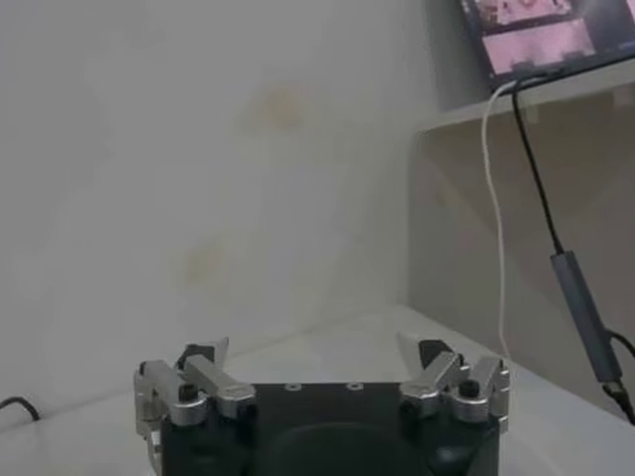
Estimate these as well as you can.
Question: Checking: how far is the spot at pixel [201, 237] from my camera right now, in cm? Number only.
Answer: 53.7

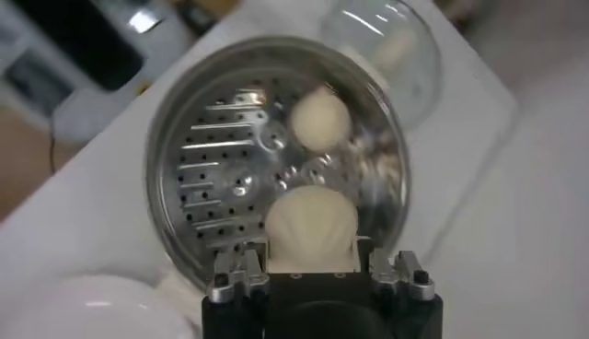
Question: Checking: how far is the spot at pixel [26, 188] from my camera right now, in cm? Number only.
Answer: 107.1

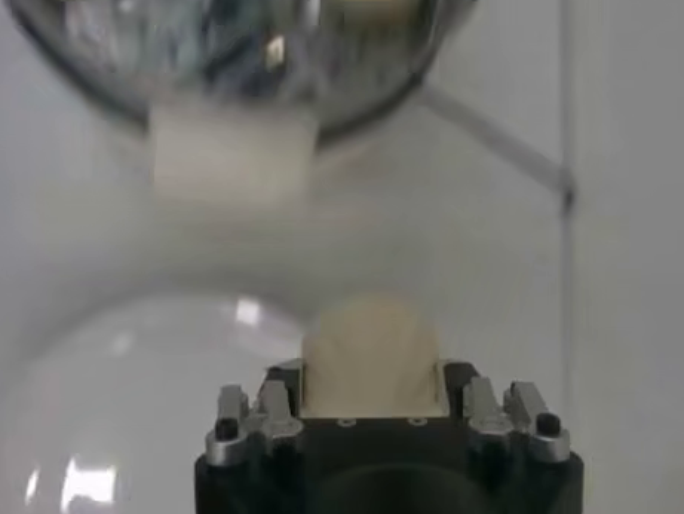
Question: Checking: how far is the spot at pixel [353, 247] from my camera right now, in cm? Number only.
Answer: 45.6

